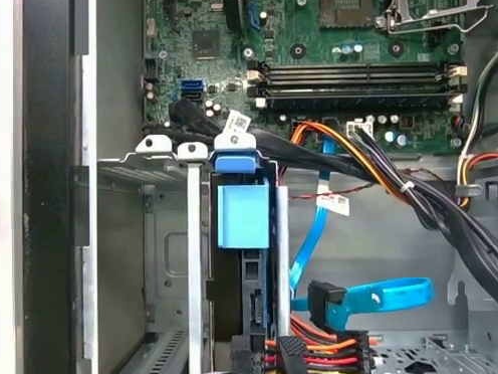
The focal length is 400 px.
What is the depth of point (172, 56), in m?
0.309
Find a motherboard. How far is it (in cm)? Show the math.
Position in the image: (278, 40)
Edge pixels: (146, 54), (460, 54)
Apparent size = 460 - 146 = 314 px
Actual size ≈ 24.1 cm
Depth = focal length * actual size / apparent size = 400 * 24.1 / 314 = 30.7 cm
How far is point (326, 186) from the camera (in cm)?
25.7
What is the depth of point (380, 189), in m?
0.320
